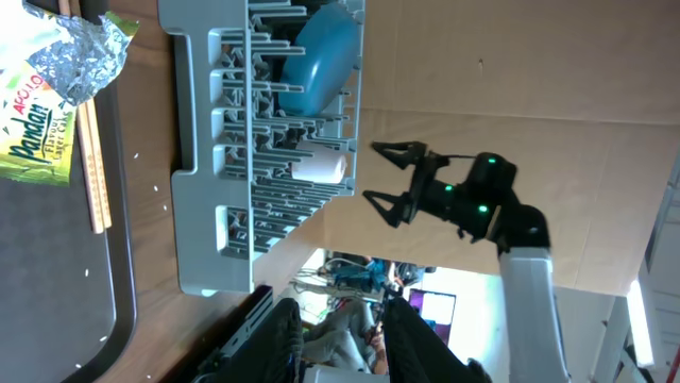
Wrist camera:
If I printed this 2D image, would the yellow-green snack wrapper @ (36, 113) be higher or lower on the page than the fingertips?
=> Higher
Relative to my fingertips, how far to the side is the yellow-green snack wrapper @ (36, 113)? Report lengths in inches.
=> Left: 8.8 inches
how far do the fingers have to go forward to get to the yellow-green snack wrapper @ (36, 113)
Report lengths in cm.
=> 17.7 centimeters
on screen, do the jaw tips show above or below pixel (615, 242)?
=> Below
